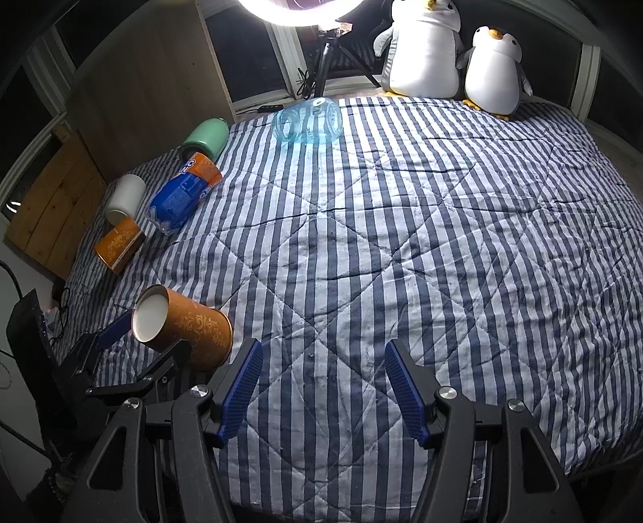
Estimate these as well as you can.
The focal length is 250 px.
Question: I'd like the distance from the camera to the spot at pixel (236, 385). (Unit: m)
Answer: 0.082 meters

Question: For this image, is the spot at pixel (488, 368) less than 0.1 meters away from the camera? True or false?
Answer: False

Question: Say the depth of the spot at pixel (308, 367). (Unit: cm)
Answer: 21.0 centimeters

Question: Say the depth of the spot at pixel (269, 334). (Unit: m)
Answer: 0.231 meters

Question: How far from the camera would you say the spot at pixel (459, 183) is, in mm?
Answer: 268 millimeters

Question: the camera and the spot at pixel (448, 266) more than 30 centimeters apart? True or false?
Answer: False

